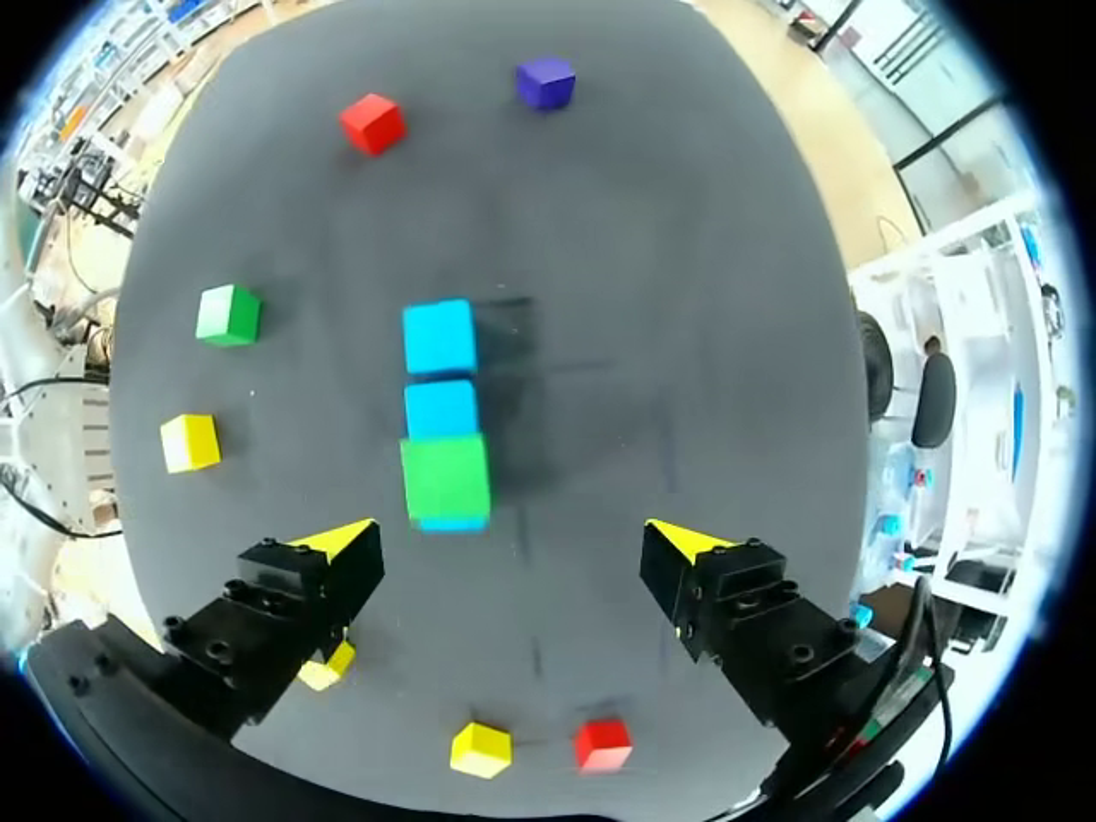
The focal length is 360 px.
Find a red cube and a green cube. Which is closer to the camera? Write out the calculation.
Red cube: pixel (370, 120), depth: about 15.7 cm
Green cube: pixel (447, 487), depth: about 12.1 cm
Comparison: 12.1 < 15.7
Answer: green cube
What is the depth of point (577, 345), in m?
0.186
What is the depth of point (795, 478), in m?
0.189
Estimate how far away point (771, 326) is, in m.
0.193
